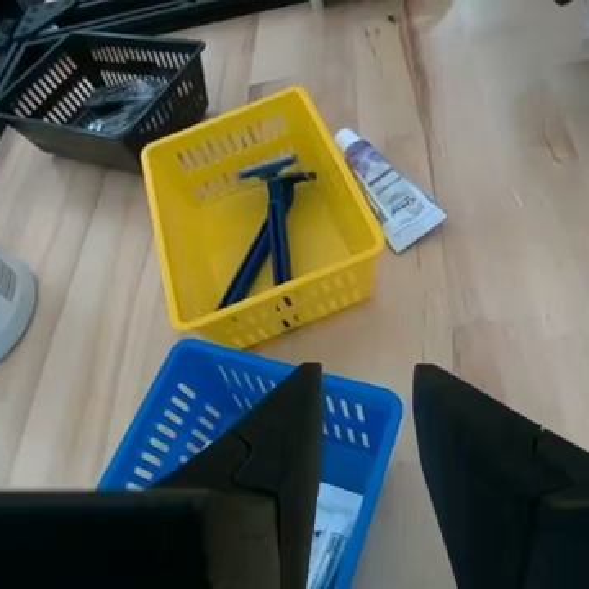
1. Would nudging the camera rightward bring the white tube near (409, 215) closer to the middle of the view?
yes
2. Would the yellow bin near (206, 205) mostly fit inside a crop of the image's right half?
no
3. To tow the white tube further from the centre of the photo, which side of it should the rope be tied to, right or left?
right
